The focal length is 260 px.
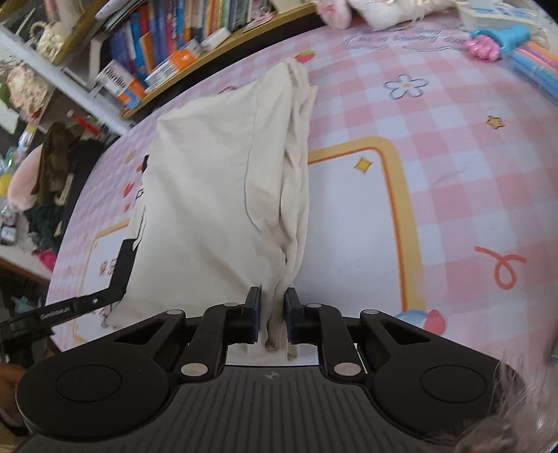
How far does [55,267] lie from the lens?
55.1 centimetres

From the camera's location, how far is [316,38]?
1.053 ft

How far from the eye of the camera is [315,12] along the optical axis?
0.327 m

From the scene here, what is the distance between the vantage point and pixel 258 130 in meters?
0.185

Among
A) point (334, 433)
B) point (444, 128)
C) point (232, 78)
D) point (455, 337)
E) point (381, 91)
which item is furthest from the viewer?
point (232, 78)

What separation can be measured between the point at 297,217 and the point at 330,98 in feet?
0.503

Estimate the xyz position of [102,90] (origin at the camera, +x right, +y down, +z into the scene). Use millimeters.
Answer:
(-480, -409, 553)

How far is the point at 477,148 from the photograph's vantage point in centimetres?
13.8

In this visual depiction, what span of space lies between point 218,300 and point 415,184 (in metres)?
0.154

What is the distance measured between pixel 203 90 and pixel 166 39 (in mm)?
215

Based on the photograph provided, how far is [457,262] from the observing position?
0.404ft

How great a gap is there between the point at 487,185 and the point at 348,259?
11.1 cm

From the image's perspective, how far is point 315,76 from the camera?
0.270m

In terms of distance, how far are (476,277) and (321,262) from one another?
0.332 ft

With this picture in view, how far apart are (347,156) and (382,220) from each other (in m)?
0.065

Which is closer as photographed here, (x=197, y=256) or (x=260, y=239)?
(x=260, y=239)

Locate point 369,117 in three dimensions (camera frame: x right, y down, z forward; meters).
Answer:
(0.088, -0.101, 0.202)

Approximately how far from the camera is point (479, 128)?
0.141 metres

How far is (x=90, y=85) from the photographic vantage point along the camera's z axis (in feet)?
1.652

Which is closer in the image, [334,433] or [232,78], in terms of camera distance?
[334,433]

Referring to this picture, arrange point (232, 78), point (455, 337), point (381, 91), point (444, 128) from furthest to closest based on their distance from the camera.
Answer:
point (232, 78) → point (381, 91) → point (444, 128) → point (455, 337)

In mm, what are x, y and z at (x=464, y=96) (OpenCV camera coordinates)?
(170, -119, 157)

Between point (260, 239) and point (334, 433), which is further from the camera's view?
point (260, 239)
